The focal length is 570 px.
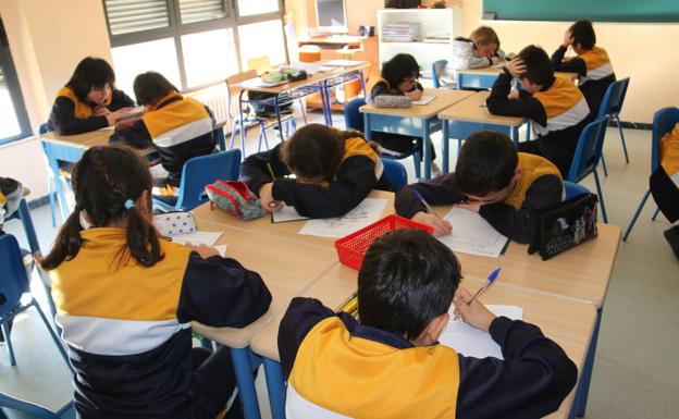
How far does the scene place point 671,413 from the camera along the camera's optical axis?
7.00 ft

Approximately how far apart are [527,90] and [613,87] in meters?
0.81

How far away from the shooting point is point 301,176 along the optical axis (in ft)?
7.23

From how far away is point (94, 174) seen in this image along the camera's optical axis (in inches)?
56.4

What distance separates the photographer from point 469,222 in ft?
6.63

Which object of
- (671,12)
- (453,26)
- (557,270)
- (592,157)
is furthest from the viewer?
(453,26)

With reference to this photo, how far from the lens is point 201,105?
11.2 feet

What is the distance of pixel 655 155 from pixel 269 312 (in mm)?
2520

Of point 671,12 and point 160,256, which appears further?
point 671,12

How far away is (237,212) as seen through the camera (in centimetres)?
223

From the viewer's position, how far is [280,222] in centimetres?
218

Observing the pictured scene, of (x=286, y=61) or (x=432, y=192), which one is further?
(x=286, y=61)

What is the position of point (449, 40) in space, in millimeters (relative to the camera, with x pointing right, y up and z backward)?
(1243, 1898, -6367)

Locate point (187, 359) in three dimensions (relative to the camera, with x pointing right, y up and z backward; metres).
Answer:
(-0.41, -0.40, -1.52)

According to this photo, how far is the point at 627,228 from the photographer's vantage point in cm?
361

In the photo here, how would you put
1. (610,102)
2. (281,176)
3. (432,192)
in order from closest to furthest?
(432,192) → (281,176) → (610,102)

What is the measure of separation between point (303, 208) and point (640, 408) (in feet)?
4.93

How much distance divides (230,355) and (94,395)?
41 centimetres

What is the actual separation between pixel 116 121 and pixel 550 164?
2766 millimetres

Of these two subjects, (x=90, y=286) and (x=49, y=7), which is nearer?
(x=90, y=286)

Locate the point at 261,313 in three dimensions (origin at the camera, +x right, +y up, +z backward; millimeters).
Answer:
(-216, -290, -1572)

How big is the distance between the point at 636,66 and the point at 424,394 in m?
5.56

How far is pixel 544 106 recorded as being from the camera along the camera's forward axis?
338 centimetres
